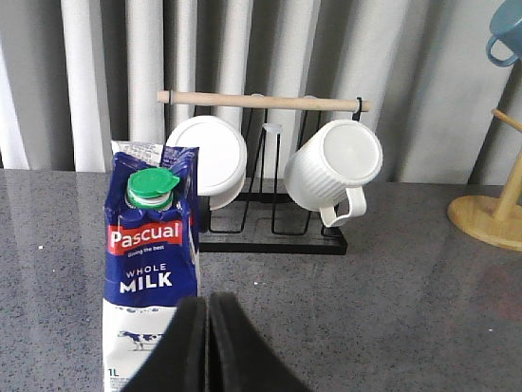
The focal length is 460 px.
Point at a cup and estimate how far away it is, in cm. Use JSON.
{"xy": [328, 171], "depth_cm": 47.4}
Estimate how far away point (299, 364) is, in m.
0.43
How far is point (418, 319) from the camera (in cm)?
48.8
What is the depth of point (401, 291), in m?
0.52
